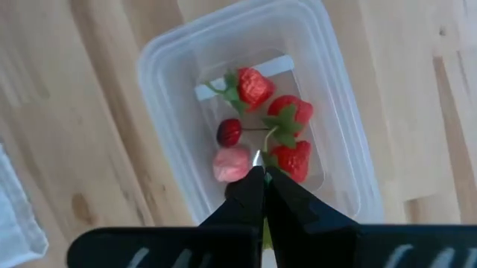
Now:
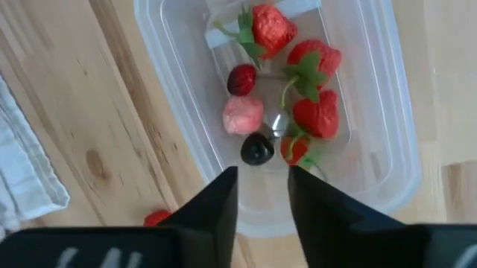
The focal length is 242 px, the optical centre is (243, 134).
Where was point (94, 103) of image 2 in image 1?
[85, 148]
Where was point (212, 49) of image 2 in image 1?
[200, 101]
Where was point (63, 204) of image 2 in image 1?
[41, 252]
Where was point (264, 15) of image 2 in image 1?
[248, 77]
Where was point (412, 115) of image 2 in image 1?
[374, 158]
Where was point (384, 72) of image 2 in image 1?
[348, 122]
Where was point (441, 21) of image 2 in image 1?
[388, 83]
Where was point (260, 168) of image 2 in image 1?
hidden
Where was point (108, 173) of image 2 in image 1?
[94, 217]
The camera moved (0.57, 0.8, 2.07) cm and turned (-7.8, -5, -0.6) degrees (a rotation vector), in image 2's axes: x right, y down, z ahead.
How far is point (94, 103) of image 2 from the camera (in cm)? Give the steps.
Match in image 1: (85, 148)
Lens distortion: small
Corrected for the turn = (85, 148) rotated by (7.8, 5, 0.6) degrees = (113, 114)
Disparity in x = 113 − 94 = 19 px
Pixels from centre = 113 − 243 = -130 px
Depth = (focal length × move right − pixels from centre × move ahead) ÷ disparity = (242 × 0.57 − (-130) × 2.07) ÷ 19 = (137.94 − (-269.1)) ÷ 19 = 407.04 ÷ 19 = 21.4 cm
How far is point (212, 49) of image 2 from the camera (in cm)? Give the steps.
Match in image 1: (200, 101)
Lens distortion: small
Corrected for the turn = (200, 101) rotated by (7.8, 5, 0.6) degrees = (221, 67)
Disparity in y = 67 − 49 = 18 px
Pixels from centre = 67 − 134 = -67 px
Depth = (focal length × move down − pixels from centre × move ahead) ÷ disparity = (242 × 0.8 − (-67) × 2.07) ÷ 18 = (193.6 − (-138.69)) ÷ 18 = 332.29 ÷ 18 = 18.5 cm
